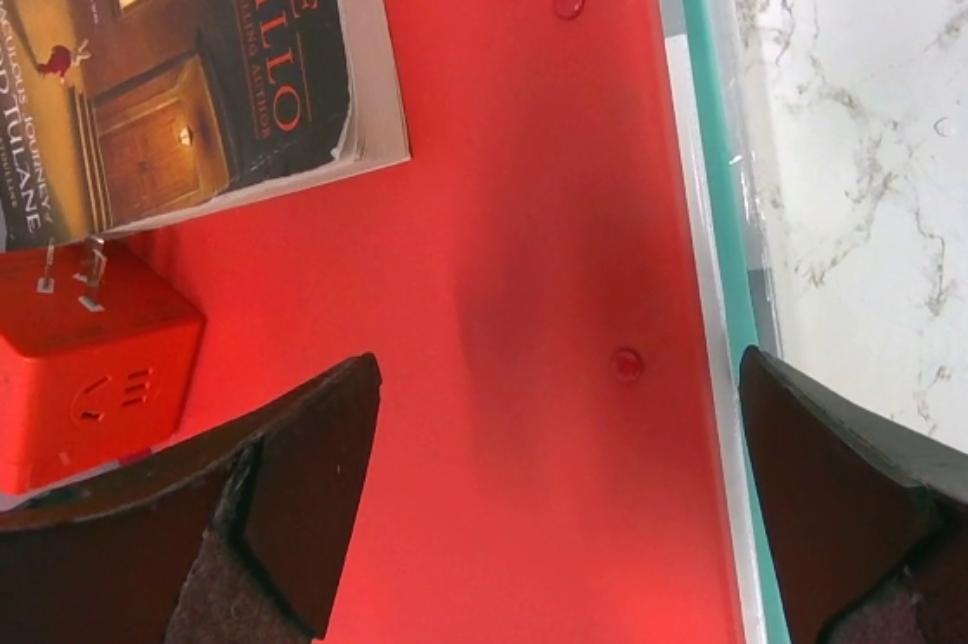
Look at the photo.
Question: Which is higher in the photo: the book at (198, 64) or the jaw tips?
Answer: the book at (198, 64)

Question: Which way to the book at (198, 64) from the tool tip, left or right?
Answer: left

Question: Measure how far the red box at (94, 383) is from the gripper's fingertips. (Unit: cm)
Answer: ~17.1 centimetres

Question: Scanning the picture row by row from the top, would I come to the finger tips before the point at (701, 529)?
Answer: yes

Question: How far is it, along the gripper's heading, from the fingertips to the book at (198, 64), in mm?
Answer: ~98 millimetres

